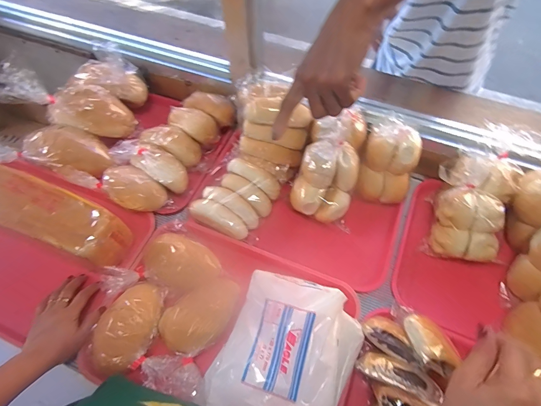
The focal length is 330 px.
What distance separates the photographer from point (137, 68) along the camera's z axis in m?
0.790

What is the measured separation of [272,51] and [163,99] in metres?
0.300

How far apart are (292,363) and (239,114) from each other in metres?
0.472

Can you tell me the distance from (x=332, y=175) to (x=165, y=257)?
334mm

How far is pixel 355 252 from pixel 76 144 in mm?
602

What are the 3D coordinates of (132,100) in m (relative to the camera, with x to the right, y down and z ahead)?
(-0.324, -0.240, 0.773)

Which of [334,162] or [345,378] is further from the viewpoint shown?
[334,162]

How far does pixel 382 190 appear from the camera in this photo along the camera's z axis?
67.3 centimetres

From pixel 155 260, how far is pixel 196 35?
2.294ft

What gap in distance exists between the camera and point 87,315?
0.545m

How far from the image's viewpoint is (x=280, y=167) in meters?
0.672

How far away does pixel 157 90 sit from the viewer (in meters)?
0.865

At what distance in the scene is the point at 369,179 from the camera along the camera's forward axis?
0.676m

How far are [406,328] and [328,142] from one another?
1.110ft

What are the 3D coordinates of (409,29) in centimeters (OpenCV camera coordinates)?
(33.3, -41.7, 79.0)

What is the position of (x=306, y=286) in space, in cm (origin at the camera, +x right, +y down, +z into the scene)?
(5.9, 13.5, 53.4)

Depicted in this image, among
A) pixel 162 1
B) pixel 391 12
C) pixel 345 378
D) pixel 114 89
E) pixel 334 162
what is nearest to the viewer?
pixel 345 378

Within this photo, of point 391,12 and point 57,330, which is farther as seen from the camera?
point 391,12

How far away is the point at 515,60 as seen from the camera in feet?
2.804

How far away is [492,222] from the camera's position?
22.03 inches

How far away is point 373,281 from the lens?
1.984 feet

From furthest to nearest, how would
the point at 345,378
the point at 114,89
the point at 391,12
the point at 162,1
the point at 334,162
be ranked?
the point at 162,1 > the point at 391,12 > the point at 114,89 > the point at 334,162 > the point at 345,378

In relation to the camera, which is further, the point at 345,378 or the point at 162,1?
the point at 162,1
